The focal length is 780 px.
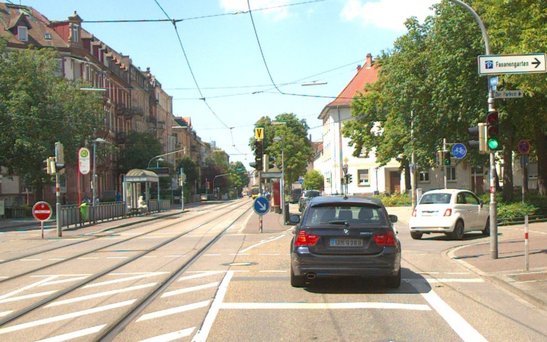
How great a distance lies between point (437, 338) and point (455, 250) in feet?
36.7

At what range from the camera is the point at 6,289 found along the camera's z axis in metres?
13.0

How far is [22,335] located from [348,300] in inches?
169

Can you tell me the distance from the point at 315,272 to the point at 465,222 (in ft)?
44.1

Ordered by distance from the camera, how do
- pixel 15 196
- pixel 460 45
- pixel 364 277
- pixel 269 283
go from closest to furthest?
pixel 364 277 → pixel 269 283 → pixel 460 45 → pixel 15 196

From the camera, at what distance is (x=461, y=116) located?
1492 inches

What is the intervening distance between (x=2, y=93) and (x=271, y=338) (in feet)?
173

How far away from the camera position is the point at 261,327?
873cm

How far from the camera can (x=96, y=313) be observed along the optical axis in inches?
387

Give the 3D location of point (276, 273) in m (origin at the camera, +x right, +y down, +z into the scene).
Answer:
(0.06, 1.78, 14.19)

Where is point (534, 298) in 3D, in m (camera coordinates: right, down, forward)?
(3.72, 1.73, 10.80)

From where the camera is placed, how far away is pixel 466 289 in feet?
38.3

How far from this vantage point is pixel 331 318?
930 cm

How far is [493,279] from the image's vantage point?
13.2 metres

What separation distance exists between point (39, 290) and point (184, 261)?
15.8 ft

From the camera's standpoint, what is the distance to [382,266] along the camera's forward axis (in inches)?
442

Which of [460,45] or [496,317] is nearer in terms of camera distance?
[496,317]

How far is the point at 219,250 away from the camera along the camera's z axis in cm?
1998

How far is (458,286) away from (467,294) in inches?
40.9

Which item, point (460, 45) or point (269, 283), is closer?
point (269, 283)

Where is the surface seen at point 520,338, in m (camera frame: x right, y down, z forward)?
(2.58, 1.67, 7.89)

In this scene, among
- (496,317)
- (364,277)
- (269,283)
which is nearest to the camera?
(496,317)

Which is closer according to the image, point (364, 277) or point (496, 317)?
point (496, 317)
